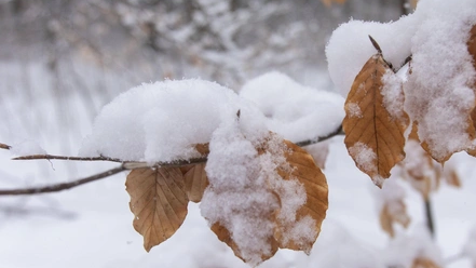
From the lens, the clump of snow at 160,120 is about 9 inches away.
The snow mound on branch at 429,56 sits 8 inches from the camera.
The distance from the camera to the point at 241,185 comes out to 8 inches.
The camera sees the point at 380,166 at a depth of 9 inches.
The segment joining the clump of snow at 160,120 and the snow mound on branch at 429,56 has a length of 5 inches.
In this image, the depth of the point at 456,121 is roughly 8 inches.
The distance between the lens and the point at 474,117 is 8 inches.
